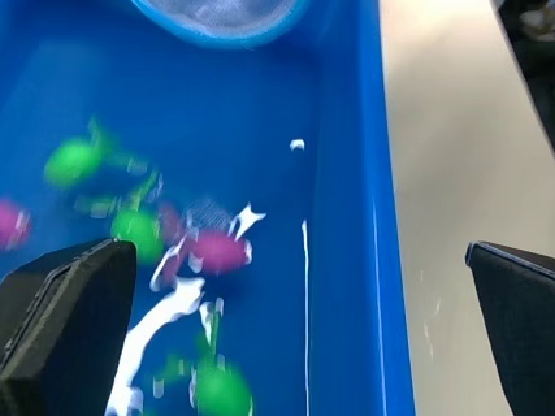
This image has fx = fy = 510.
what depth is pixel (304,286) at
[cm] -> I'd estimate 20.1 cm.
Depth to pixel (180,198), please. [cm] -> 21.2 cm from the camera.
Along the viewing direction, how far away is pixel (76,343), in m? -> Roughly 0.065 m from the viewpoint.
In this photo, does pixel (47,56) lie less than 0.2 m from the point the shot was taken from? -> no
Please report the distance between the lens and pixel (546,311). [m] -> Looks like 0.071 m.
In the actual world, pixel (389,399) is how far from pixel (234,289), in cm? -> Around 8.5 cm.
